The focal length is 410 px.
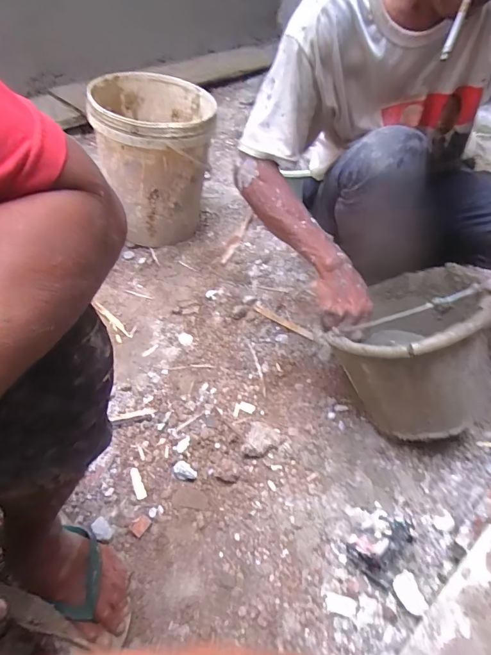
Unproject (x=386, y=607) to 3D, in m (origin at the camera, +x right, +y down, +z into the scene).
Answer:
(0.194, 0.383, 0.563)

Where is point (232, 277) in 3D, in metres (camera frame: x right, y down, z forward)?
(-0.035, -0.133, 1.098)

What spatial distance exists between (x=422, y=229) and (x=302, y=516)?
1.979 ft

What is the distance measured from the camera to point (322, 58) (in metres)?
0.649

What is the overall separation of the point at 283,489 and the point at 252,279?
565 mm

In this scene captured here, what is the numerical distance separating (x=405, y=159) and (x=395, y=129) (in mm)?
53

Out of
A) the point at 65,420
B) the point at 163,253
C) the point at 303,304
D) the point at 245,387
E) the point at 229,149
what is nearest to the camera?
the point at 65,420

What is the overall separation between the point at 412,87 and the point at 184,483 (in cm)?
79.0

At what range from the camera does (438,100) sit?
2.390 ft

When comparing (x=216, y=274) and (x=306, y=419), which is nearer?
(x=306, y=419)

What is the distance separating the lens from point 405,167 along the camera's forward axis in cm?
63.4

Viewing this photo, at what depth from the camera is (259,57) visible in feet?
7.077

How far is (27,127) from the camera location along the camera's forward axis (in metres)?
0.261

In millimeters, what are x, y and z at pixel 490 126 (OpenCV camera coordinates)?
(971, -796, 1628)

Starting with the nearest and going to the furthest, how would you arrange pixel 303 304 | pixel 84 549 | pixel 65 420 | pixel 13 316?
pixel 13 316 → pixel 65 420 → pixel 84 549 → pixel 303 304

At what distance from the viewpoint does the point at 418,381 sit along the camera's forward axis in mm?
610

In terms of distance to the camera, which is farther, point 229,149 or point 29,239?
point 229,149

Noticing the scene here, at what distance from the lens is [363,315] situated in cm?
69.8

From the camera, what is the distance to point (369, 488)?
0.696m

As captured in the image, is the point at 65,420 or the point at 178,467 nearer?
the point at 65,420

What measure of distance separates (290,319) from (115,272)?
0.509 meters

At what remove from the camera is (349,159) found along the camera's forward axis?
0.700 meters

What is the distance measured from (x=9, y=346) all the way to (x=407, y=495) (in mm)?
664
